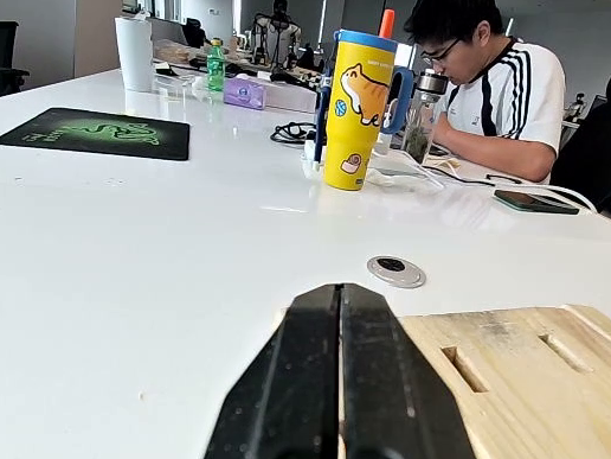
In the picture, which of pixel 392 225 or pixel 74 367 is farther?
pixel 392 225

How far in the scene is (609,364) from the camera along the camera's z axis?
0.710 ft

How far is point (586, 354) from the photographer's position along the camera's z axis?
0.223 metres

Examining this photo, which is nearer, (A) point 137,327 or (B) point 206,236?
(A) point 137,327

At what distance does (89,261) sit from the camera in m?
0.291

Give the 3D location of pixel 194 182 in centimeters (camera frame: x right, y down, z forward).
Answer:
(-14.3, -6.0, 49.2)

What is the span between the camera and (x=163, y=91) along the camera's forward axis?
111.4 centimetres

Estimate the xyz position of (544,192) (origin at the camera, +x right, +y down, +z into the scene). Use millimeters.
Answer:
(527, -82, 767)

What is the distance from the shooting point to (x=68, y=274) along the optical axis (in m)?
0.273

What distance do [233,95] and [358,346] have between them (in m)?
1.169

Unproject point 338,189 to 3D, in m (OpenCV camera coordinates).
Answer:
(0.052, -0.062, 0.564)

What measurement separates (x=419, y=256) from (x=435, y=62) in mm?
860

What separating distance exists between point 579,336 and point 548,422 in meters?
0.108

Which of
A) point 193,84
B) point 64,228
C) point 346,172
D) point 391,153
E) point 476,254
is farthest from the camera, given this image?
point 193,84

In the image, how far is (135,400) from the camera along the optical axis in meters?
0.182

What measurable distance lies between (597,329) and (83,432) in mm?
341

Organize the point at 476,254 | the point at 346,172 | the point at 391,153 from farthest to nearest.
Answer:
the point at 391,153
the point at 346,172
the point at 476,254

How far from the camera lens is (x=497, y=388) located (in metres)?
0.185

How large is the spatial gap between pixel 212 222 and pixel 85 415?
0.769ft

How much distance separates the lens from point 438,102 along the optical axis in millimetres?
766

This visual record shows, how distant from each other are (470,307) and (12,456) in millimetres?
311

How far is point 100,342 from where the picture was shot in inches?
8.51

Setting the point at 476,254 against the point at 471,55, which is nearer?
the point at 476,254
